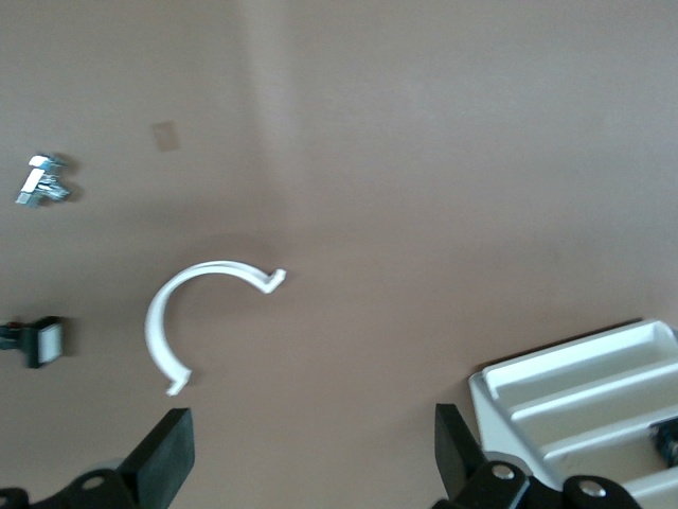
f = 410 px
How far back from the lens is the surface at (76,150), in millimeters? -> 424 millimeters.
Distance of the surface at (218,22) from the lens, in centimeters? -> 41.0 centimeters.
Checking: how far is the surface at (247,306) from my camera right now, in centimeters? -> 49.0 centimeters.
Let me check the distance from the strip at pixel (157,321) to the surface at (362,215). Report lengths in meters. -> 0.268 meters.
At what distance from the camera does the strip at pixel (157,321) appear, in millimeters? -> 474 millimeters.
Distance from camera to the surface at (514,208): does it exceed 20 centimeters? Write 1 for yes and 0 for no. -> 1
